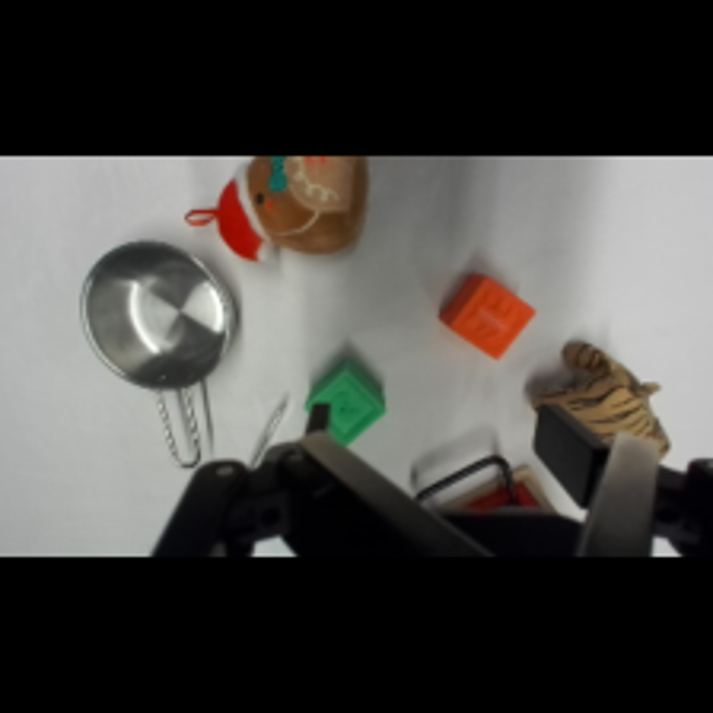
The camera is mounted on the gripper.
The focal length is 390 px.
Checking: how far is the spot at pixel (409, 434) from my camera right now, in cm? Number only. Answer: 41.6
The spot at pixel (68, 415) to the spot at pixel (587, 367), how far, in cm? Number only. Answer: 53.4
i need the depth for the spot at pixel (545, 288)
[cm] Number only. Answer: 37.6
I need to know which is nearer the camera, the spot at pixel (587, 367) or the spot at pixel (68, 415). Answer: spot at pixel (587, 367)
